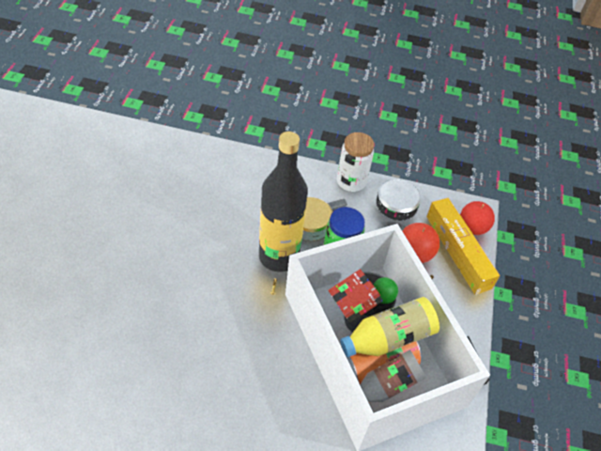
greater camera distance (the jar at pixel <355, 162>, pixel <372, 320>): the jar at pixel <355, 162>
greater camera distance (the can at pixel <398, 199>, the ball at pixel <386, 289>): the can
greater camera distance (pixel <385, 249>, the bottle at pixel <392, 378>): pixel <385, 249>
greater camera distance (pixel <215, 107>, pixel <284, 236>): pixel <215, 107>
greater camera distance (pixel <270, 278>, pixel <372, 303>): pixel <270, 278>
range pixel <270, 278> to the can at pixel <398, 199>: 30 centimetres
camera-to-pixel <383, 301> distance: 106 centimetres
